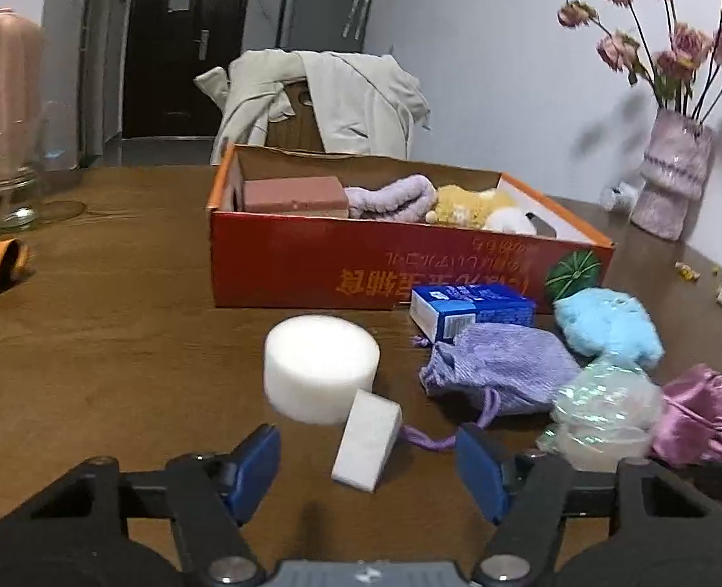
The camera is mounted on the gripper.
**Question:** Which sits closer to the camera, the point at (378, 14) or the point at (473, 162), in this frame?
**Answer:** point at (473, 162)

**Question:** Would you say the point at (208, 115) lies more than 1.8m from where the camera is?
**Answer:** yes

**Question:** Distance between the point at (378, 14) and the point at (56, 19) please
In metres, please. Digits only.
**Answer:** 1.98

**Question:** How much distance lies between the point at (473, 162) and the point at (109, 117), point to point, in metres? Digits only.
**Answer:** 3.74

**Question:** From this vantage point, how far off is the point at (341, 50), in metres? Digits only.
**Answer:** 2.81

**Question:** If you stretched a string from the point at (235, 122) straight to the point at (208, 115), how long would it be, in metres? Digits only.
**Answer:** 3.68

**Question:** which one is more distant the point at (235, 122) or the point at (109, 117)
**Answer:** point at (109, 117)

